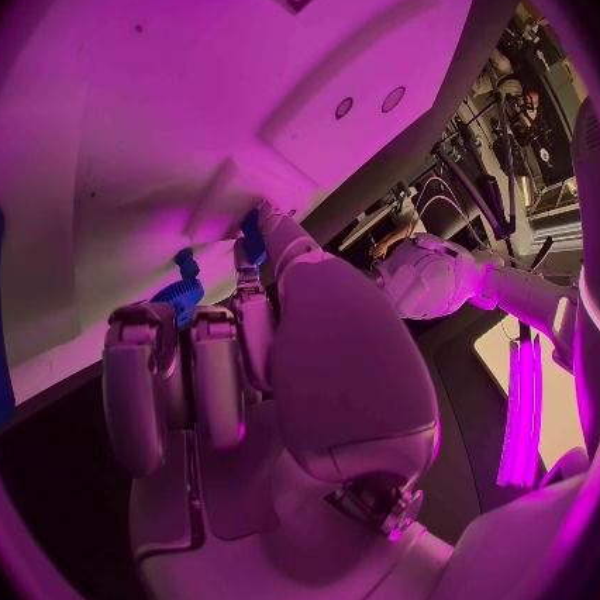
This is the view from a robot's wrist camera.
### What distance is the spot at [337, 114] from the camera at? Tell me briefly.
About 8.4 cm.

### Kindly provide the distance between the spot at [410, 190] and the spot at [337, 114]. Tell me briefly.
About 126.9 cm, straight-line.

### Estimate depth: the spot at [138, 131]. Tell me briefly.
Close to 3.7 cm.

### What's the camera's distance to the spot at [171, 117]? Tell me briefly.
4.2 cm, roughly.

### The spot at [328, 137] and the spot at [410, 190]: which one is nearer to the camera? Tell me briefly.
The spot at [328, 137] sits closer.

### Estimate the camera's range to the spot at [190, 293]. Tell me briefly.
It's roughly 15.4 cm from the lens.

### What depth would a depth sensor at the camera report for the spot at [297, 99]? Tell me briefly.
Close to 6.6 cm.

